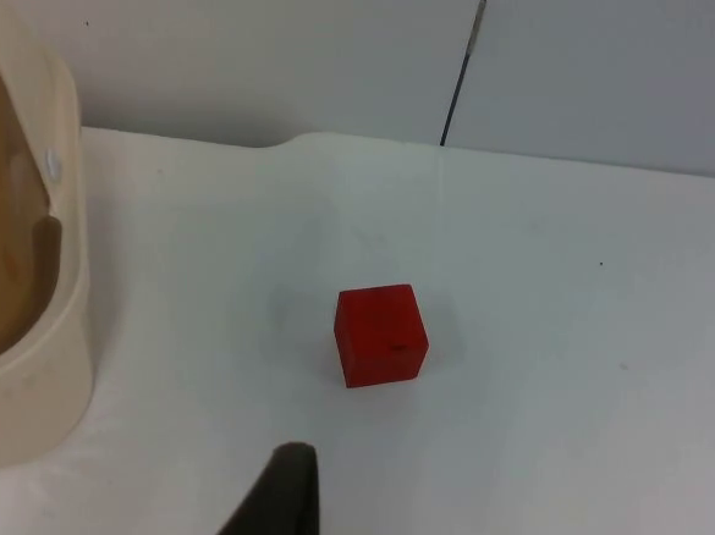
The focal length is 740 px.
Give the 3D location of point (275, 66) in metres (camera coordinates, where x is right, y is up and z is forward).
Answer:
(-0.064, 0.158, 0.594)

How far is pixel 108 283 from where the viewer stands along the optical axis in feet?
1.762

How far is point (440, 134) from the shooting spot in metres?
0.647

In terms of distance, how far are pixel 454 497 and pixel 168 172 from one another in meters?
0.340

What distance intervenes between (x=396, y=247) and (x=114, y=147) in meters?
0.247

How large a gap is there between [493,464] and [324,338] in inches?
5.64

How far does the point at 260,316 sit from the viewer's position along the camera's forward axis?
1.750 ft

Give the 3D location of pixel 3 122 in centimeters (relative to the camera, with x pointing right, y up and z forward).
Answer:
(-17.1, 7.0, 36.5)

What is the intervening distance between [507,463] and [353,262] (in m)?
0.189

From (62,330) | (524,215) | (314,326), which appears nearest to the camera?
(62,330)

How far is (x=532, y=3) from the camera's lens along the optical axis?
53.3 cm

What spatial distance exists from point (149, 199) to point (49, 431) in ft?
0.702

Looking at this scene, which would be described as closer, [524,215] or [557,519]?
[557,519]

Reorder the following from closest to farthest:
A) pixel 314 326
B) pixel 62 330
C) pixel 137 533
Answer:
pixel 62 330 < pixel 137 533 < pixel 314 326

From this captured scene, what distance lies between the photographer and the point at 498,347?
53.9 cm

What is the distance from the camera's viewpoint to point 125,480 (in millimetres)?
451

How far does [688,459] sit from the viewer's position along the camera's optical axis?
1.640 ft

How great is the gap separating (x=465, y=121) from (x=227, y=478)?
35.2cm

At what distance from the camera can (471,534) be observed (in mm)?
452

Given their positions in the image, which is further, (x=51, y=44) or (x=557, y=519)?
(x=51, y=44)

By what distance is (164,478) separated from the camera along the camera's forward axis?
454mm

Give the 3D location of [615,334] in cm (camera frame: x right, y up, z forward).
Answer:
(19.2, -5.0, 55.8)
